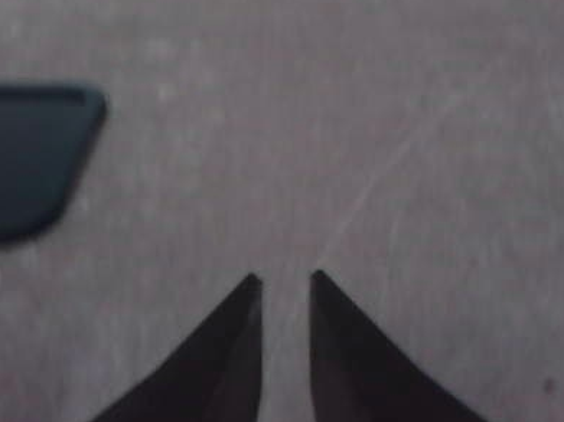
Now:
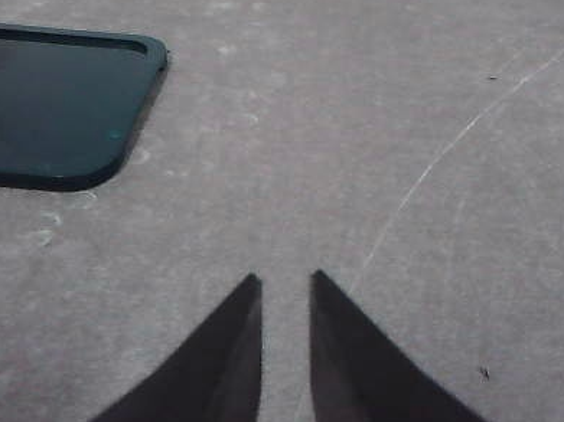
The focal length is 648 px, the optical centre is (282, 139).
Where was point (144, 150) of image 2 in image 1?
[84, 199]
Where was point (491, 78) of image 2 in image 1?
[421, 101]
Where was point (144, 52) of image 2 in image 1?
[82, 100]
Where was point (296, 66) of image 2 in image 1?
[234, 103]
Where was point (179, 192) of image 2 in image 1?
[120, 237]
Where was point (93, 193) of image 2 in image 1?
[32, 245]
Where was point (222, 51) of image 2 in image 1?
[161, 93]
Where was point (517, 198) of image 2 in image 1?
[448, 215]
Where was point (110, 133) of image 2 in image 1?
[48, 183]
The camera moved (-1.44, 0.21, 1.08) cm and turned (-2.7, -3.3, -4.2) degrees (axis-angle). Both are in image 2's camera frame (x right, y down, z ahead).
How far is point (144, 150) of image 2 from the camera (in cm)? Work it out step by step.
In image 1: (84, 199)
Lens distortion: small
Without the rotation = (84, 199) rotated by (2.7, 3.3, 4.2) degrees = (122, 155)
Parallax in x = 122 - 144 = -22 px
Pixels from centre = 122 - 282 = -160 px
Depth = (focal length * move right - pixels from centre * move ahead) / parallax = (648 * (-1.44) - (-160) * 1.08) / (-22) = (-933.12 - (-172.8)) / (-22) = -760.32 / (-22) = 34.6 cm
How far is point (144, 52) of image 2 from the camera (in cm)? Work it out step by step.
In image 1: (82, 100)
Lens distortion: small
Without the rotation = (82, 100) rotated by (2.7, 3.3, 4.2) degrees = (126, 57)
Parallax in x = 126 - 144 = -18 px
Pixels from centre = 126 - 282 = -156 px
Depth = (focal length * move right - pixels from centre * move ahead) / parallax = (648 * (-1.44) - (-156) * 1.08) / (-18) = (-933.12 - (-168.48)) / (-18) = -764.64 / (-18) = 42.5 cm
